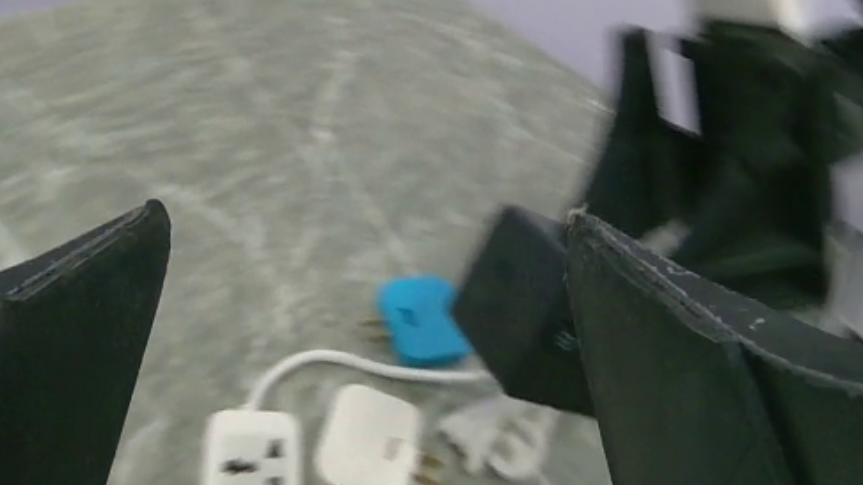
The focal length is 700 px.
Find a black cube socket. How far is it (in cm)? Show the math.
Pixel: (510, 308)
Edges: (500, 213), (528, 401)
Apparent span = sqrt((528 - 500)^2 + (401 - 213)^2) = 190 px
Actual span ≈ 7.6 cm
Depth = focal length * actual span / apparent span = 700 * 7.6 / 190 = 28.0 cm
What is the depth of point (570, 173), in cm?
68.6
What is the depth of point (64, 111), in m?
0.547
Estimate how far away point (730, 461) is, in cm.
7.6
